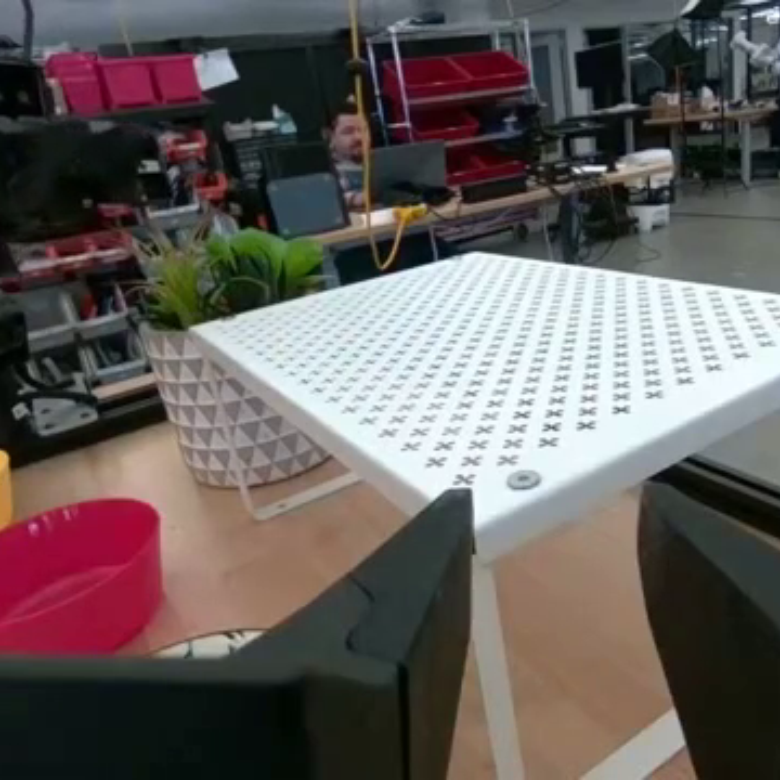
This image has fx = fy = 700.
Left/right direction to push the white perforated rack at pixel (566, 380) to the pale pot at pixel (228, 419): left.
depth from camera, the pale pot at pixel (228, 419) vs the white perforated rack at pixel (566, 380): farther
